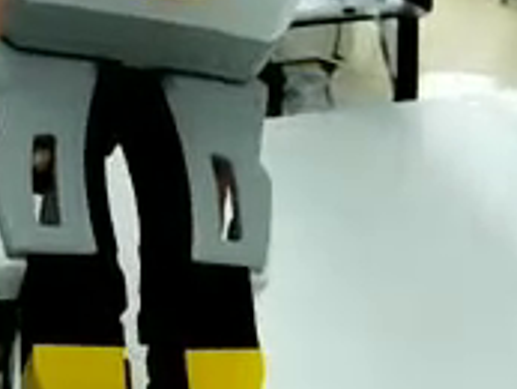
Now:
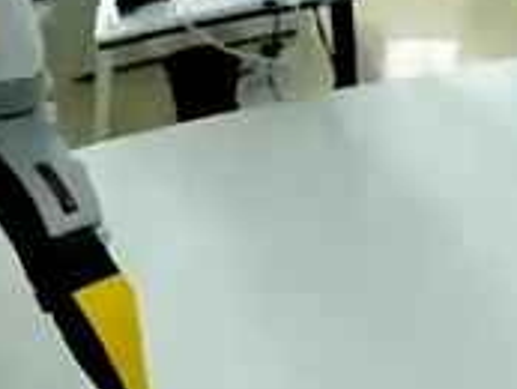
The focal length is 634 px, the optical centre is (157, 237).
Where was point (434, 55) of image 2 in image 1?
[473, 90]
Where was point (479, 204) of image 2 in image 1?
out of view
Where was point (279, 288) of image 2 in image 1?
[366, 276]
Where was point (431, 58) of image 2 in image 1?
[470, 92]
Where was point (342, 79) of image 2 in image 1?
[401, 94]
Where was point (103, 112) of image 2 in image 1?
hidden
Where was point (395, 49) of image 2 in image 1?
[435, 81]
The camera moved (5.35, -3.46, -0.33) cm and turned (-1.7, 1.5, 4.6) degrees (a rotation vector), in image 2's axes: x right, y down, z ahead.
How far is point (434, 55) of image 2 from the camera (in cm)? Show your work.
Match in image 1: (473, 90)
Lens distortion: too large to triangulate
Estimated depth ≈ 258.1 cm
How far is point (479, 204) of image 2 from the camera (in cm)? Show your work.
Match in image 1: out of view, so can't triangulate
Estimated depth ≈ 48.8 cm
